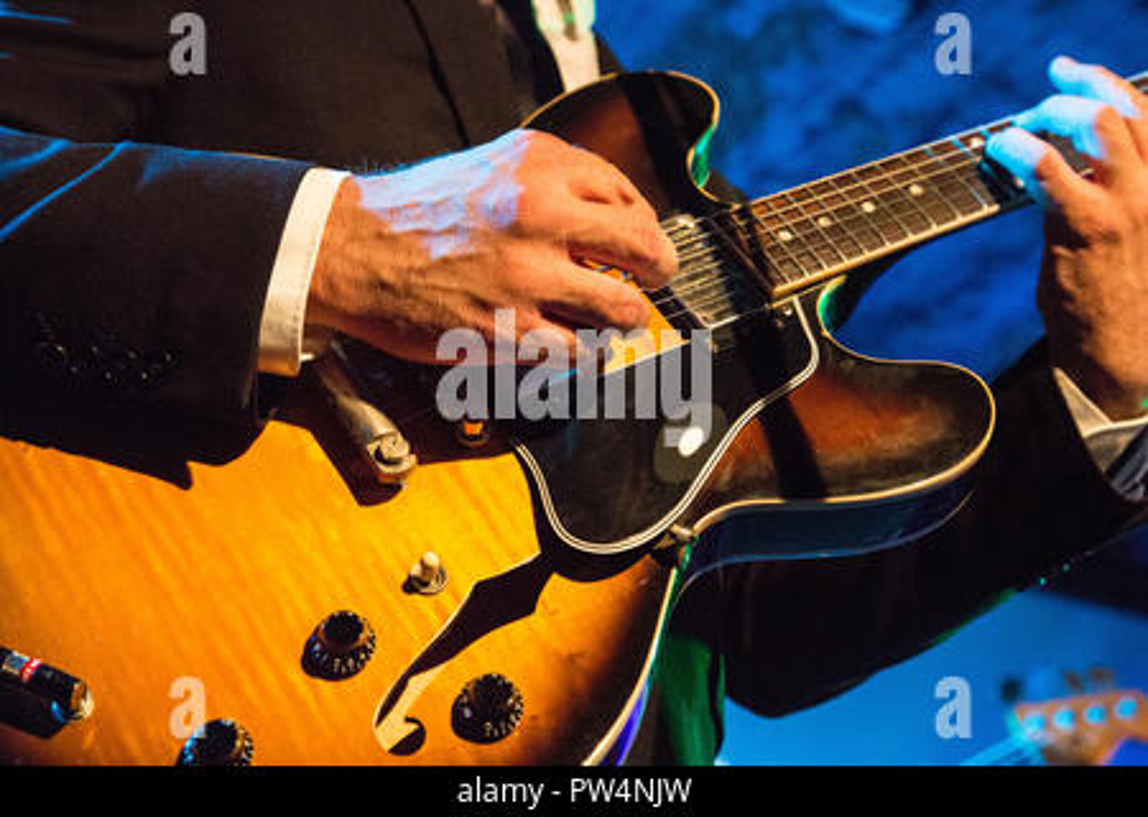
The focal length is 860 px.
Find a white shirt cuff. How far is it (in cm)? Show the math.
Position in the image: (297, 279)
Opposite edges: (276, 374), (317, 169)
Span in the image = sqrt((317 - 276)^2 + (374 - 169)^2) = 209 px
Real span ≈ 8.6 cm
Distance from the camera = focal length * real span / span in the image = 860 * 8.6 / 209 = 35.4 cm
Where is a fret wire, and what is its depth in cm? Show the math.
Position in the image: (794, 246)
Opposite edges: (751, 210), (817, 264)
Span in the image = sqrt((817 - 751)^2 + (264 - 210)^2) = 85 px
Real span ≈ 4.8 cm
Distance from the camera = focal length * real span / span in the image = 860 * 4.8 / 85 = 48.6 cm
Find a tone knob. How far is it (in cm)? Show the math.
Position in the image: (488, 708)
Opposite edges: (455, 731), (516, 688)
Span in the image = sqrt((516 - 455)^2 + (731 - 688)^2) = 75 px
Real span ≈ 3.0 cm
Distance from the camera = focal length * real span / span in the image = 860 * 3.0 / 75 = 34.4 cm
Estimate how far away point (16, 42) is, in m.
0.40
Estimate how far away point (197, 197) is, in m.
0.35
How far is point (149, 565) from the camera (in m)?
0.35
